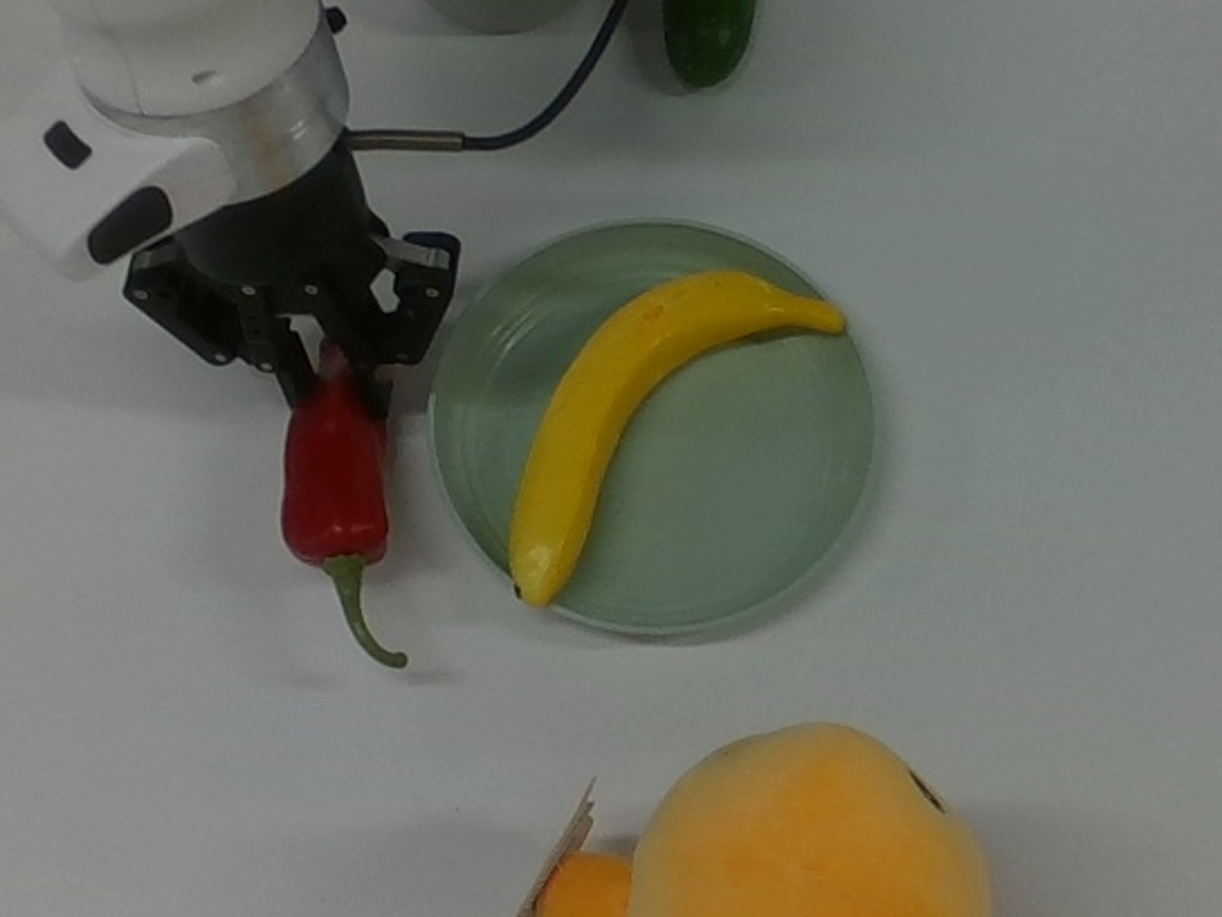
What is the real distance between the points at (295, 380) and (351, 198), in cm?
12.9
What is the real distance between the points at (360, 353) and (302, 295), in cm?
5.0
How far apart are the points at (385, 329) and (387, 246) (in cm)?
5.4
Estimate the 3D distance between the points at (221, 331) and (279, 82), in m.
0.188
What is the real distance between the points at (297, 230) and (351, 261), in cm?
4.8
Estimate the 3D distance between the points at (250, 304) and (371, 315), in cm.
6.2
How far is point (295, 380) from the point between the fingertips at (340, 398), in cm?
2.8
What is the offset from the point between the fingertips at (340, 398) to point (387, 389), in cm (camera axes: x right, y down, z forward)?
2.3, -0.4, -1.9
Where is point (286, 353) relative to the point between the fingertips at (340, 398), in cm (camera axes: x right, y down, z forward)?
-1.8, -2.0, -3.2
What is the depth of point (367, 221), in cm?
77.2
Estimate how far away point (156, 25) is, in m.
0.633
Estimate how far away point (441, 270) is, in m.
0.787
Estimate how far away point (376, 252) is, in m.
0.777
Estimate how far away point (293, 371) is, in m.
0.849
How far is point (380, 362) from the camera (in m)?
0.839
